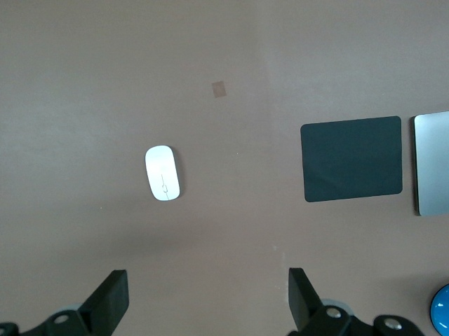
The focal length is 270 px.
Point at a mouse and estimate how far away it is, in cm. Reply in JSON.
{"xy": [159, 159], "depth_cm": 54.6}
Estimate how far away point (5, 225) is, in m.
0.57
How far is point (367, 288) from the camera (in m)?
0.60
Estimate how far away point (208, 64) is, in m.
0.53
